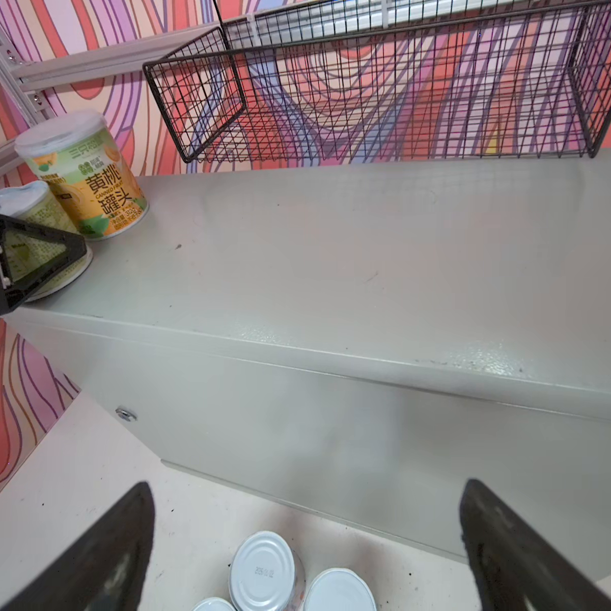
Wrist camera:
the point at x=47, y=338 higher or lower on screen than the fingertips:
higher
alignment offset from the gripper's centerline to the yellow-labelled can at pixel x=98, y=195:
17.9 cm left, 3.1 cm up
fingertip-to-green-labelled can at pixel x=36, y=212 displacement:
20.0 cm left, 2.8 cm up, 20.6 cm forward
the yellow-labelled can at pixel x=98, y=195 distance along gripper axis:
25.8 cm
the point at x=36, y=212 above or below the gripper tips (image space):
above
